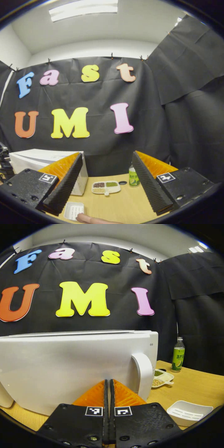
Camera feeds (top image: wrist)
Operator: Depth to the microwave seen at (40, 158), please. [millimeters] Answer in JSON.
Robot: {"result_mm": 344}
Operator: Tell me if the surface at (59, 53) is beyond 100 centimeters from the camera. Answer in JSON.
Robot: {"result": true}
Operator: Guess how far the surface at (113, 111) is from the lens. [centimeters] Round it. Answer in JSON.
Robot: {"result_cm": 88}
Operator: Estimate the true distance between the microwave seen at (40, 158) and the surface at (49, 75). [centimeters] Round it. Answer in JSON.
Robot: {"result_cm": 98}
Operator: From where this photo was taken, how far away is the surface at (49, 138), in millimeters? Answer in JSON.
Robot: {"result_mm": 740}
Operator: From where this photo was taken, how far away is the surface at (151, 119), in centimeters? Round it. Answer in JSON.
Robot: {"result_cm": 86}
